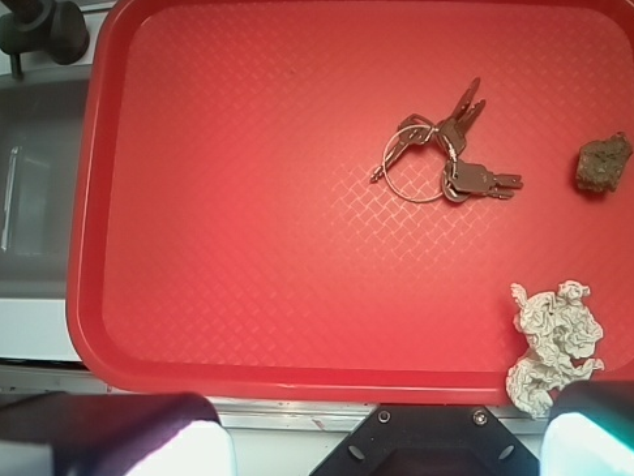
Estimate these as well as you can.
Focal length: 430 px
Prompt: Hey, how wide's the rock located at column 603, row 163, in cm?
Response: roughly 3.0 centimetres

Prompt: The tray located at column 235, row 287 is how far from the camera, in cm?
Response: roughly 29.0 centimetres

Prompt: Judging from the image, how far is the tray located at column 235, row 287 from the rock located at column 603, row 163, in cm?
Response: roughly 25.6 centimetres

